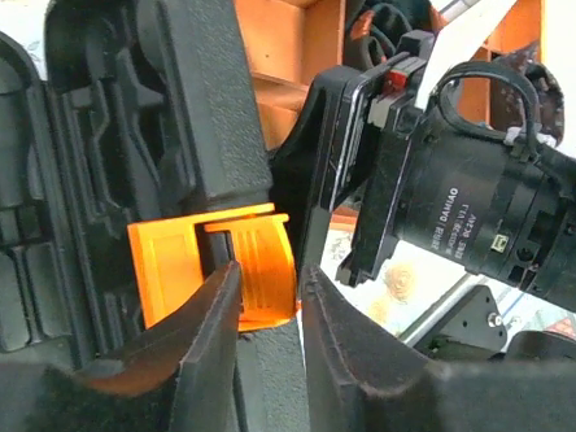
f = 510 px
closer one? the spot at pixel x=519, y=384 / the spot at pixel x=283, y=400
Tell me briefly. The spot at pixel x=519, y=384, I think.
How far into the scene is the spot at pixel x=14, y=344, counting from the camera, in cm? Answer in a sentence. Its depth is about 25.6 centimeters.
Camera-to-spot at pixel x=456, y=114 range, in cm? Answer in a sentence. I'd say 19.7 centimeters.
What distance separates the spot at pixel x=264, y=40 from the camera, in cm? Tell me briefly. 37.1 centimeters, roughly.
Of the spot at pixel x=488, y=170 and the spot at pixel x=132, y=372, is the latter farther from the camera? No
